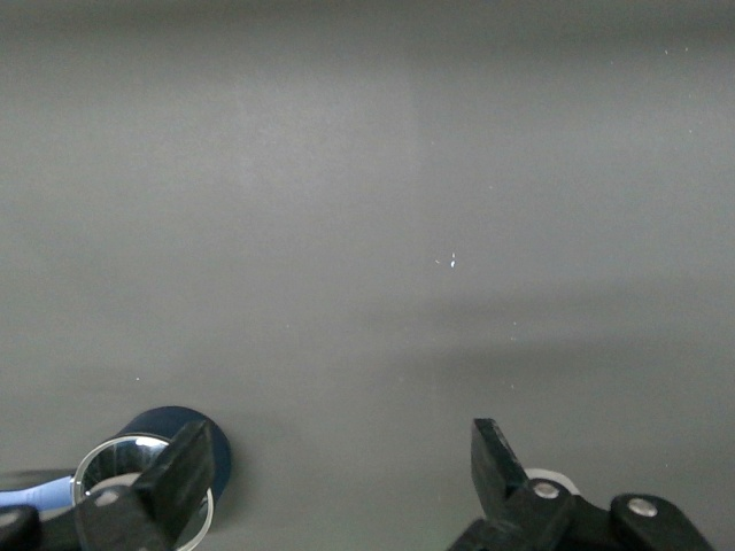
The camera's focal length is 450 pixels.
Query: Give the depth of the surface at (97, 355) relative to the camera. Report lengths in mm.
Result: 589 mm.
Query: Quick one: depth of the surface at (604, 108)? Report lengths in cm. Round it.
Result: Close to 52 cm.
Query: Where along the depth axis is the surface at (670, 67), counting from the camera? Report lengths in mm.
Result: Close to 509 mm.
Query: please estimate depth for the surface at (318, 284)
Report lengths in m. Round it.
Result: 0.57 m or so.
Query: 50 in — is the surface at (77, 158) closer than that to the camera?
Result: yes
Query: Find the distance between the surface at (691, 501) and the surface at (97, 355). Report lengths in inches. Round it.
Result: Around 33 in, point to point.
